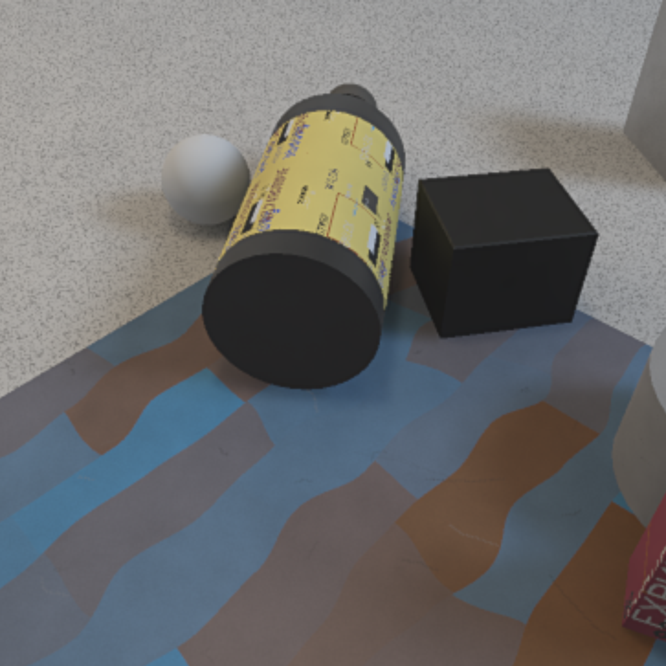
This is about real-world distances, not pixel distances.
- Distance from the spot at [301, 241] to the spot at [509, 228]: 9.4 cm
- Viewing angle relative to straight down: 47°
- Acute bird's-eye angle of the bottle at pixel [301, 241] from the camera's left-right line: 82°
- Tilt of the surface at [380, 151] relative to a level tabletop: 45°
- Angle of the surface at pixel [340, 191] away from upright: 69°
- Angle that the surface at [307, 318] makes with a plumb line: 0°
